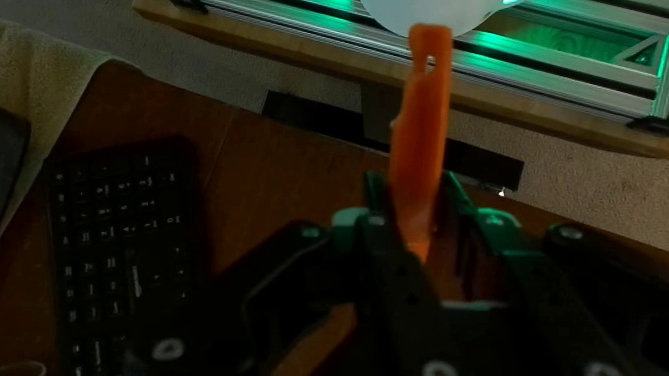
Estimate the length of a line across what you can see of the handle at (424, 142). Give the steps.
Physical size ≈ 1.8 cm
Opposite edges: (390, 139), (445, 145)
Size in pixels = sqrt((445 - 390)^2 + (145 - 139)^2) = 55 px
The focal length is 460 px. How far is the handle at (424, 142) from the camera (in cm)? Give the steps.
Depth = focal length * physical size / size in pixels = 460 * 1.8 / 55 = 15.1 cm
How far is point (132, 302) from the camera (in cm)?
39.2
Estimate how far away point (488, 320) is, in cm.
9.2
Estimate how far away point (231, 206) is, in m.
0.416
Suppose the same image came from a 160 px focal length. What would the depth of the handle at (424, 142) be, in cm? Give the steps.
Depth = focal length * physical size / size in pixels = 160 * 1.8 / 55 = 5.2 cm
